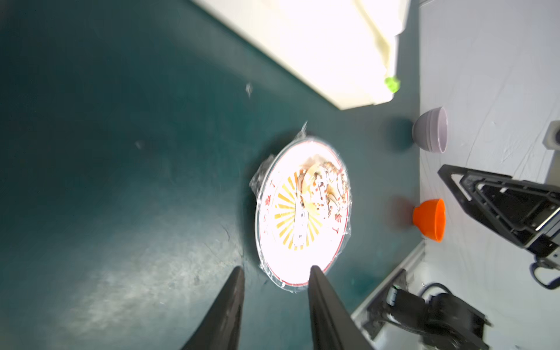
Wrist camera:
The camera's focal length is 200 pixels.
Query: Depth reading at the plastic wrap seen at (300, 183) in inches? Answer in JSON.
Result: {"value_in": 9.7}
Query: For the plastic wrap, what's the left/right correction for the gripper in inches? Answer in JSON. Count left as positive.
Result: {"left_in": -1.1}
